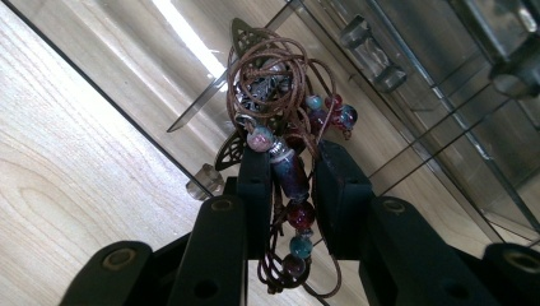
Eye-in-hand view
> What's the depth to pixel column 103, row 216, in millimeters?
In this image, the depth of pixel column 103, row 216 is roughly 148 mm.
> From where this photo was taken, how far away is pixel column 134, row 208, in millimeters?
Pixel column 134, row 208 is at a depth of 148 mm.
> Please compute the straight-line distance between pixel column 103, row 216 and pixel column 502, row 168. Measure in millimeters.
The distance separating pixel column 103, row 216 and pixel column 502, row 168 is roughly 221 mm.
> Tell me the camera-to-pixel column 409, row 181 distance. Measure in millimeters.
The range from the camera to pixel column 409, row 181 is 153 mm.
